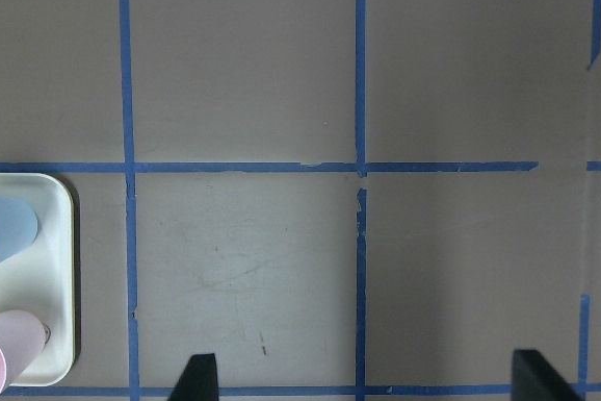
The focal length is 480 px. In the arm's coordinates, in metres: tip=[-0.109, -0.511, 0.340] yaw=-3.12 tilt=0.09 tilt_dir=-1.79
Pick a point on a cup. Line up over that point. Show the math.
Cup: pixel (12, 218)
Where the gripper would land: (331, 235)
Error right in the image: about -0.302 m
Error up in the image: about 0.028 m
Image right, in the arm's axes = (cos(yaw), sin(yaw)) = (cos(-3.12), sin(-3.12)) = (-1.000, -0.022)
Image up, in the arm's axes = (-sin(yaw), cos(yaw)) = (0.022, -1.000)
Move = error right * image right + error up * image up = -0.302 * (-1.000, -0.022) + 0.028 * (0.022, -1.000) = (0.303, -0.021) m
New position = tip + move = (-0.109, -0.511) + (0.303, -0.021) = (0.194, -0.532) m
Length of the move = sqrt(0.303^2 + (-0.021)^2) = 0.304 m
Lined up before moving (within 0.02 m)? 0.304 >= 0.02, so no
